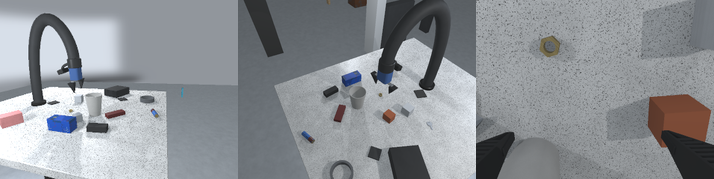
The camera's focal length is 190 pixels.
between pixel x=657, y=155 and the cup at pixel x=530, y=166 which is further from camera
pixel x=657, y=155

Distance from the block at pixel x=678, y=117 to the nut at pixel x=544, y=49? Give it in mm. Just the number.
154

pixel x=653, y=74 further than 450 mm from cam
no

Estimate, in the real 3D scene, the distance from the cup at pixel x=530, y=166 to pixel x=673, y=26. Give it in mm. Just the number.
207

